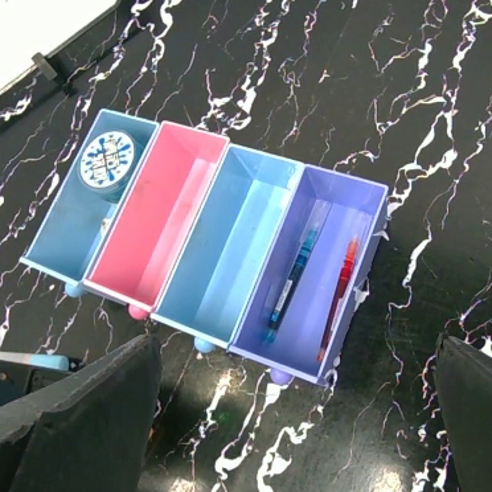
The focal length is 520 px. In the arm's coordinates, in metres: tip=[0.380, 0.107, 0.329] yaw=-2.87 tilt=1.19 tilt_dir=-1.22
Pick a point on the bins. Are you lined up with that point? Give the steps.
Bins: pixel (209, 242)
Spot straight below the gripper: (377, 412)
Gap right in the image ~ -0.142 m
Gap up in the image ~ 0.153 m
Image right, in the arm's axes = (cos(yaw), sin(yaw)) = (cos(-2.87), sin(-2.87)) = (-0.963, -0.268)
Image up, in the arm's axes = (-sin(yaw), cos(yaw)) = (0.268, -0.963)
Move = gap right * image right + gap up * image up = -0.142 * (-0.963, -0.268) + 0.153 * (0.268, -0.963) = (0.178, -0.109) m
Goal = tip + move = (0.380, 0.107) + (0.178, -0.109) = (0.558, -0.002) m
Distance to move = sqrt(0.178**2 + (-0.109)**2) = 0.209 m
Lined up (within 0.02 m)? 0.209 >= 0.02, so no
